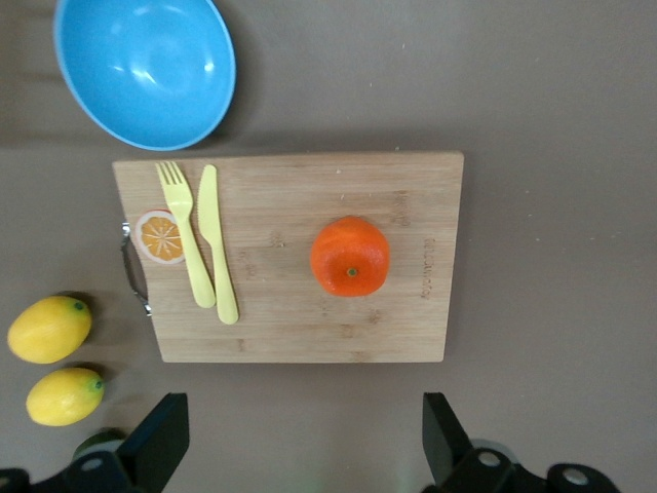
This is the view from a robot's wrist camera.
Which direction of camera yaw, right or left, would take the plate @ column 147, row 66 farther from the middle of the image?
right
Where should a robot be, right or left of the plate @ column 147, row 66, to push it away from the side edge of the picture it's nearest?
left
